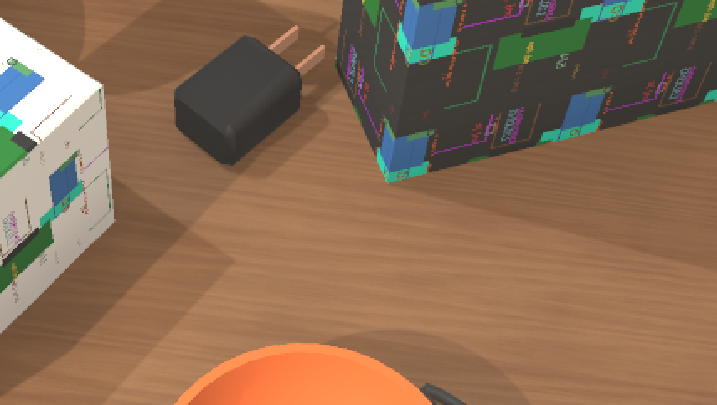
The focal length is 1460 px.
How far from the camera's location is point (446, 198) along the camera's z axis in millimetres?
504

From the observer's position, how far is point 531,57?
0.471 m

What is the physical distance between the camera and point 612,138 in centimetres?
52.5

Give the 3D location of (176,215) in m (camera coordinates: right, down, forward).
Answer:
(-0.061, 0.004, 0.490)

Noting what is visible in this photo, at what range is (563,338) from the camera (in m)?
0.477

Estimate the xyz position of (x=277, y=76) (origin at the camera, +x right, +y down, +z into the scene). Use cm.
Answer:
(-2.8, -4.3, 49.7)

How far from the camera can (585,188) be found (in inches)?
20.13

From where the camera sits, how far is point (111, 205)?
476mm

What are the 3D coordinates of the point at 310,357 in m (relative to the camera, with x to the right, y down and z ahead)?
(-0.014, 0.046, 0.437)

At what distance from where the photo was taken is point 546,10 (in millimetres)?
453

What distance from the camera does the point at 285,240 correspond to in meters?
0.488

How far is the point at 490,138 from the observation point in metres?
0.503
